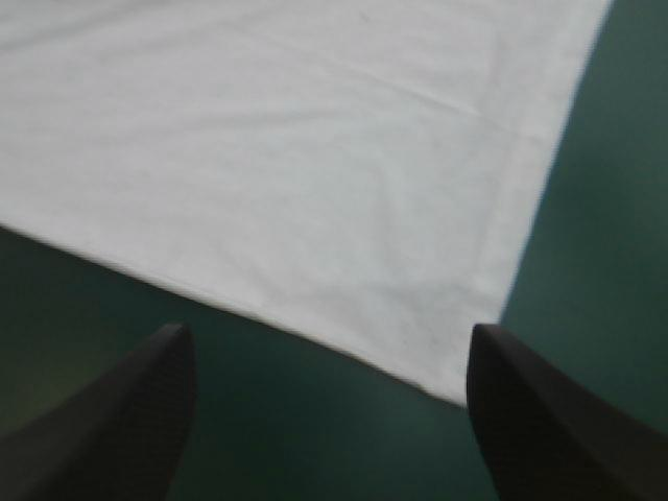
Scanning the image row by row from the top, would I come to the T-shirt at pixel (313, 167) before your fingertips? Yes.
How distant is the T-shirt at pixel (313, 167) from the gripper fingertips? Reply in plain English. Straight-line range from the fingertips to the T-shirt at pixel (313, 167): 182mm.
